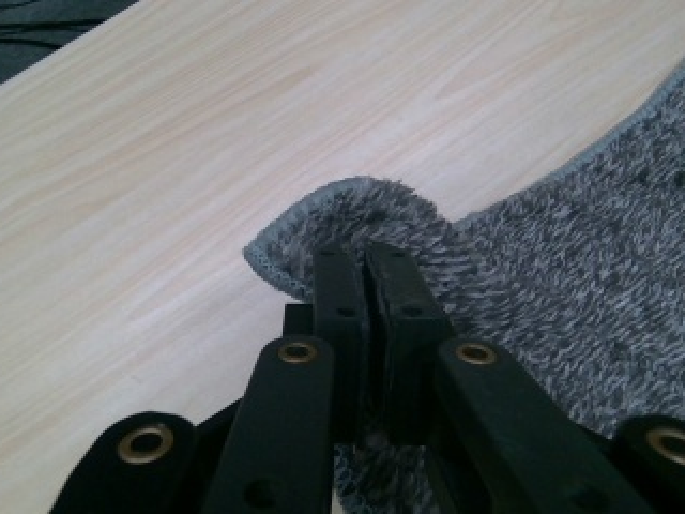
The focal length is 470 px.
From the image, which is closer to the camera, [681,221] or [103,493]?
[103,493]

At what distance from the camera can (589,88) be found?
22.1 centimetres

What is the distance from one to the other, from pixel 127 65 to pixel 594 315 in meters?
0.266

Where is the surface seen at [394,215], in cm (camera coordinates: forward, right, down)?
(17.5, 1.9, -1.6)

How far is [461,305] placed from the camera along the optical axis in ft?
0.585

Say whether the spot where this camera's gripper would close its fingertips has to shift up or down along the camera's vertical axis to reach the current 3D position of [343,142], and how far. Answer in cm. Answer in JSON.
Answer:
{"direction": "up", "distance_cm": 6.3}

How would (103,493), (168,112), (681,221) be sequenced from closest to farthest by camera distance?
(103,493) < (681,221) < (168,112)

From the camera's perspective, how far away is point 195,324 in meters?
0.200

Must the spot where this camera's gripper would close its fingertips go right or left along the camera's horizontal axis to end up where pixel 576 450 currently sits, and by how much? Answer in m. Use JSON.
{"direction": "right", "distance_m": 0.023}

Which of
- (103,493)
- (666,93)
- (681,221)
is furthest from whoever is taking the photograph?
(666,93)

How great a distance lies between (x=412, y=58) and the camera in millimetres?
238

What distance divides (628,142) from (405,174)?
96 mm

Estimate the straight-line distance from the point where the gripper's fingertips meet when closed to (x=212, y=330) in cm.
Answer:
10.6

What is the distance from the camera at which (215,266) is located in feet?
0.685

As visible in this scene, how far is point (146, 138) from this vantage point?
238 mm

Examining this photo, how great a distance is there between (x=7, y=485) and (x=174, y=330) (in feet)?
0.300

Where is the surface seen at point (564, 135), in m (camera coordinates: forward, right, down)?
(0.214, 0.100, -0.055)

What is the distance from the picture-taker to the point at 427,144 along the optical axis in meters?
0.220

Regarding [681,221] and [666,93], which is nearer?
[681,221]

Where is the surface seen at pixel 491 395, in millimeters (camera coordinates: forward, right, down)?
(65, 20, 19)

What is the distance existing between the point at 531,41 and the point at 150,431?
0.248 m

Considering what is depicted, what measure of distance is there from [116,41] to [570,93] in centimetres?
24.8

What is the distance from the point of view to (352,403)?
0.270 feet

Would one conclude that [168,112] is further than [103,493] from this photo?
Yes

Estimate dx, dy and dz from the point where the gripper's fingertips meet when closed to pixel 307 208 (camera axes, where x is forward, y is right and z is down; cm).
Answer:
(5.2, -1.7, -2.5)

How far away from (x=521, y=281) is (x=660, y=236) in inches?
2.28

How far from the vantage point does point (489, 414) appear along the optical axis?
0.201 feet
